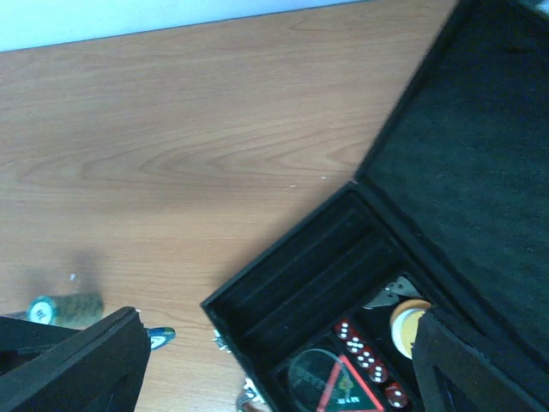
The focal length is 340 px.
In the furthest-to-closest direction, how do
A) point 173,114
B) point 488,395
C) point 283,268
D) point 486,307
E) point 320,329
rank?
point 173,114 → point 283,268 → point 320,329 → point 486,307 → point 488,395

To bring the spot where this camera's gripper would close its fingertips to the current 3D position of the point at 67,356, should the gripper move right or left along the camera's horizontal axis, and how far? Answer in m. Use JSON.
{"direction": "left", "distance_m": 0.041}

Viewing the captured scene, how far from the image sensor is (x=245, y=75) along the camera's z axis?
1.385 feet

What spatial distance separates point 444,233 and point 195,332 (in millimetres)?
282

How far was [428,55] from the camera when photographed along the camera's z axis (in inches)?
7.78

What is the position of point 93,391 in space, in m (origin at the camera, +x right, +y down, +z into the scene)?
(-0.038, 0.039, 0.069)

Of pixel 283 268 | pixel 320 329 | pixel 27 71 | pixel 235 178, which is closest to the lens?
pixel 320 329

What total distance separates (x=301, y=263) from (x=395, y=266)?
0.312ft

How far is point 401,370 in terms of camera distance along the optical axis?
1.049ft

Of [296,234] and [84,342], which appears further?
[296,234]

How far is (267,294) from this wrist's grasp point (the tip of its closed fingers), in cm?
27.5

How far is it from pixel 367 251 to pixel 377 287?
0.04 meters

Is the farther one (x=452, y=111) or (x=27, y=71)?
(x=27, y=71)

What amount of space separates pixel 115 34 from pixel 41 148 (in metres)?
0.19

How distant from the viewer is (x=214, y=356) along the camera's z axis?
0.37 metres

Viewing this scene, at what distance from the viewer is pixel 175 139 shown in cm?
42.9

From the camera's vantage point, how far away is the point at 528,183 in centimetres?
19.6

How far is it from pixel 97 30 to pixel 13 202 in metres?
0.27

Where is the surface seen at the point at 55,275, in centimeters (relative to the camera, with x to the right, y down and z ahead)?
(-28.7, 9.1, 43.5)

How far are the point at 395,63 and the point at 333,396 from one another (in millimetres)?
361

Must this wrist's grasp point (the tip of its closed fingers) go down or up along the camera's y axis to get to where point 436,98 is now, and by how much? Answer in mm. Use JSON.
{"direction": "up", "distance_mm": 102}

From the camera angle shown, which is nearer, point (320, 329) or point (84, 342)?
point (84, 342)

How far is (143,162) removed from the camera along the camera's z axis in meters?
0.43

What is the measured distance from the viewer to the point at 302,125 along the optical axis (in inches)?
15.53

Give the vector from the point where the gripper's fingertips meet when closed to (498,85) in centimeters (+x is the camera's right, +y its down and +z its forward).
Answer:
(11.8, -9.8, 8.2)

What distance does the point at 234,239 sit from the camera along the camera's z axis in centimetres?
39.0

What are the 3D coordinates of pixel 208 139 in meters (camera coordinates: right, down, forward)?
(-0.084, -0.082, 0.419)
